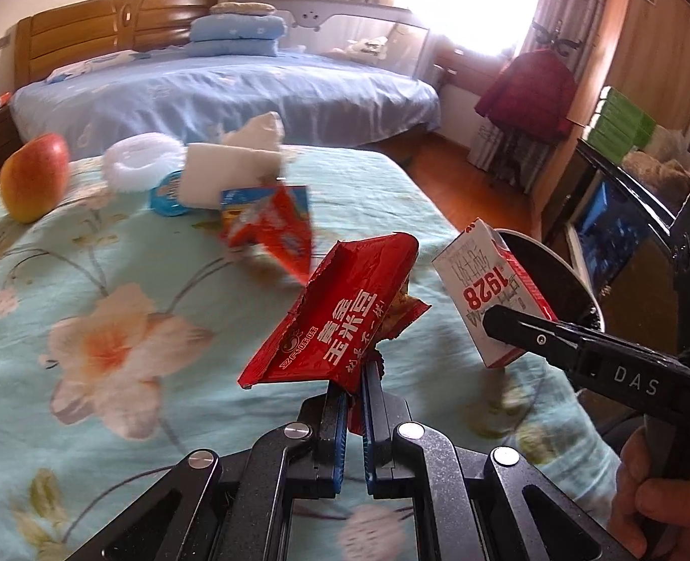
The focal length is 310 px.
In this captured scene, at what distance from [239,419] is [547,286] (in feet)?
1.48

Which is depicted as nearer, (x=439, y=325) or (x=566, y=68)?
(x=439, y=325)

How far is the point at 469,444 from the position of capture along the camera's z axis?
143 mm

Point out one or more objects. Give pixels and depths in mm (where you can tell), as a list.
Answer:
- apple (33, 178)
- blue lid (167, 198): 226 mm
- white foam net ring (144, 161)
- red snack wrapper (335, 327): 106 mm
- white sponge block (230, 173): 210 mm

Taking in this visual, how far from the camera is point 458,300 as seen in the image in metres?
0.18

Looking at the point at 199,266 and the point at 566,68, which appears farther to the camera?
the point at 566,68

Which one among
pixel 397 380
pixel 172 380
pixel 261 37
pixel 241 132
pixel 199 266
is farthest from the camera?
pixel 261 37

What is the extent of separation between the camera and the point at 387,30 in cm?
146.3

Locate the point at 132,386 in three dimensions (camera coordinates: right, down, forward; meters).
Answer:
(-0.111, 0.054, 0.127)

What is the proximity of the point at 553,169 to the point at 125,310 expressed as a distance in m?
2.10

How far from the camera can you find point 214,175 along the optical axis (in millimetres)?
207

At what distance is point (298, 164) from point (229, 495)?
33.3 cm

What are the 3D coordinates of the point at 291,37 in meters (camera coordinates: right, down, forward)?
(-0.398, -1.781, 1.744)

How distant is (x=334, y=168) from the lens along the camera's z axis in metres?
0.35

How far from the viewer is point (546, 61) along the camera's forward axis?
4.363ft

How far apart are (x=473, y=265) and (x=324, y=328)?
115 millimetres

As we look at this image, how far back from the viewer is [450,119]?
7.447 feet

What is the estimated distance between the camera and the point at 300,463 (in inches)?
2.69
